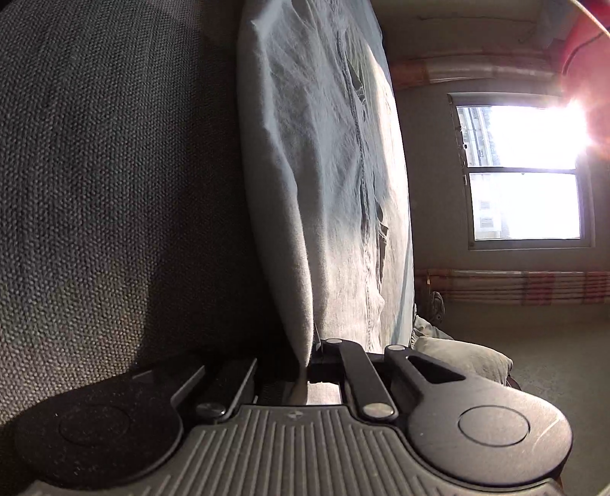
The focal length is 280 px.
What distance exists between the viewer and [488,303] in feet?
6.29

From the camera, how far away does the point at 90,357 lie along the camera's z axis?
60 millimetres

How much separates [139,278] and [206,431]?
50 mm

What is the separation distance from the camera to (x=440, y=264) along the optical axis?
216.5cm

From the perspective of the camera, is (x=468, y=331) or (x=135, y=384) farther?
(x=468, y=331)

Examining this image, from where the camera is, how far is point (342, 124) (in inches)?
9.58

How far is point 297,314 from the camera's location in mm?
104

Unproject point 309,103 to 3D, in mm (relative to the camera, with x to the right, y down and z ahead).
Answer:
(10, -109, 173)

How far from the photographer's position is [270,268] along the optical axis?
11.0 cm

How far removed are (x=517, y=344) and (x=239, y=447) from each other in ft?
7.78

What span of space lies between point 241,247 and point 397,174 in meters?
0.63

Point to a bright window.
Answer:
[526, 168]

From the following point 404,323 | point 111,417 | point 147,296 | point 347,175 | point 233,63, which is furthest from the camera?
point 404,323

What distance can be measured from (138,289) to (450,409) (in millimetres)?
90

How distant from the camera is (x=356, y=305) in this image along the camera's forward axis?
0.24 meters

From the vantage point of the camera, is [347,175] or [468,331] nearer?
[347,175]

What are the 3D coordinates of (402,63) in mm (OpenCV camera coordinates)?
(921, -1706, 1873)

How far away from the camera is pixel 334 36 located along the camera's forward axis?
262 millimetres
